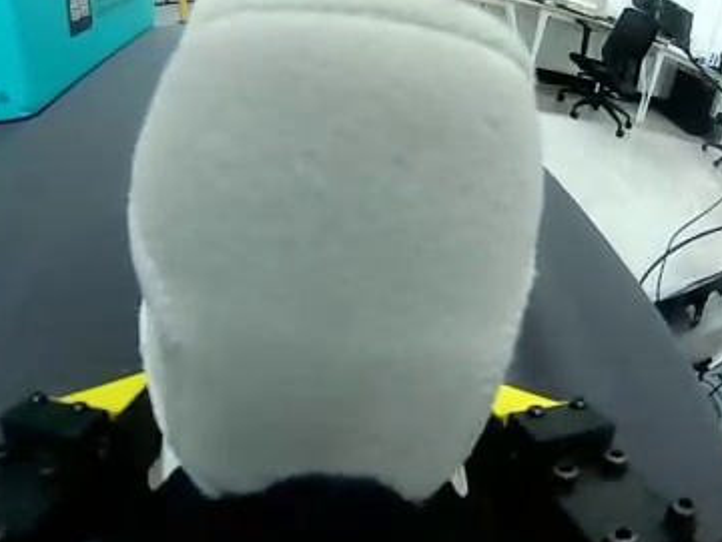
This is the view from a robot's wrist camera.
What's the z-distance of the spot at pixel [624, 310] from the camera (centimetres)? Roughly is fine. Roughly 18 cm from the viewpoint.
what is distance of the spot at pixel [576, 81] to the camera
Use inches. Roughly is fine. 121 in or so.
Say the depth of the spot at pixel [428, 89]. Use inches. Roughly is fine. I'd say 2 in.
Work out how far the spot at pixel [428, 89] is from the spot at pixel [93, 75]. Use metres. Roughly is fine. Roughly 0.46 m in a straight line.
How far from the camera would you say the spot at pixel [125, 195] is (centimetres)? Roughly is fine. Estimated at 20 cm.
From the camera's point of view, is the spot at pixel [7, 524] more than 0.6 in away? Yes.
